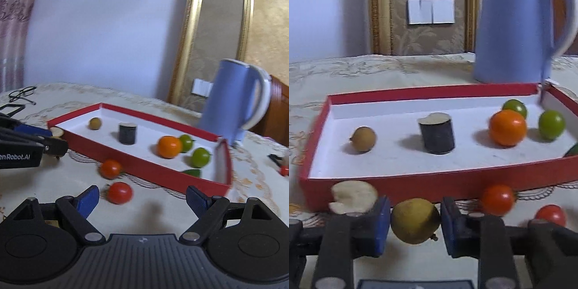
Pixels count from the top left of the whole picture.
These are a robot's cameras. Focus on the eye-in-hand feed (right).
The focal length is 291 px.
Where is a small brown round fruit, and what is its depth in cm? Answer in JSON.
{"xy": [363, 139], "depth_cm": 29.3}
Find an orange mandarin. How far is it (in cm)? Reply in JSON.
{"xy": [507, 127], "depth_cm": 29.9}
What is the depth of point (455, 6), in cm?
96.3
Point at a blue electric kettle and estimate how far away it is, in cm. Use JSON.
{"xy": [518, 22], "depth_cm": 43.9}
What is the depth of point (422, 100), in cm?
38.4
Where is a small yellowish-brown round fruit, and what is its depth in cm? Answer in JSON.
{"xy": [415, 221], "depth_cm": 13.3}
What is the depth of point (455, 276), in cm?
16.8
